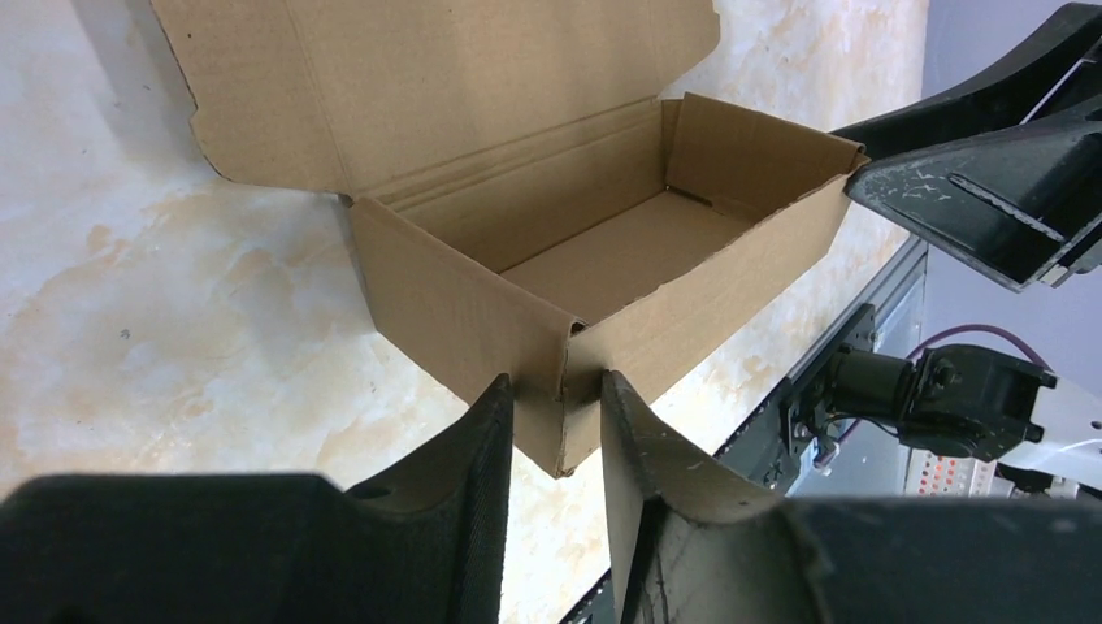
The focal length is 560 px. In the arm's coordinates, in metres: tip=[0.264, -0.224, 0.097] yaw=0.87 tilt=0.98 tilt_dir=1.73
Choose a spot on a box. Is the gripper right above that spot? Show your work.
Box: at (590, 220)
Where the gripper would land: (560, 385)
Error right in the picture ≈ 0.099 m
Error up in the picture ≈ 0.041 m
Picture right, in the arm's axes = (cos(yaw), sin(yaw)) = (cos(0.87), sin(0.87)) = (0.645, 0.764)
Picture up, in the arm's axes = (-sin(yaw), cos(yaw)) = (-0.764, 0.645)
Move = error right * picture right + error up * picture up = 0.099 * (0.645, 0.764) + 0.041 * (-0.764, 0.645) = (0.033, 0.102) m
New position = tip + move = (0.264, -0.224) + (0.033, 0.102) = (0.297, -0.122) m
Distance to move = sqrt(0.033^2 + 0.102^2) = 0.107 m
Lined up (within 0.02 m)? 0.107 >= 0.02, so no
